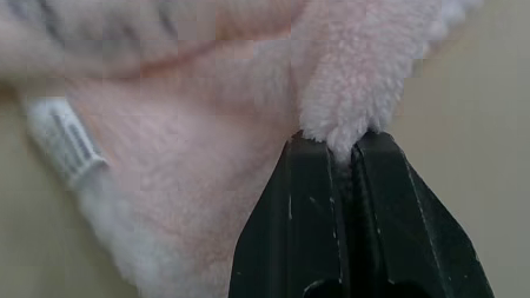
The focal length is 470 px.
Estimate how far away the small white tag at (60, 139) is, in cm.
11.8
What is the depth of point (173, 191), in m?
0.102
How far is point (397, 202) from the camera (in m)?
0.067
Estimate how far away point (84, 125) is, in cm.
11.0
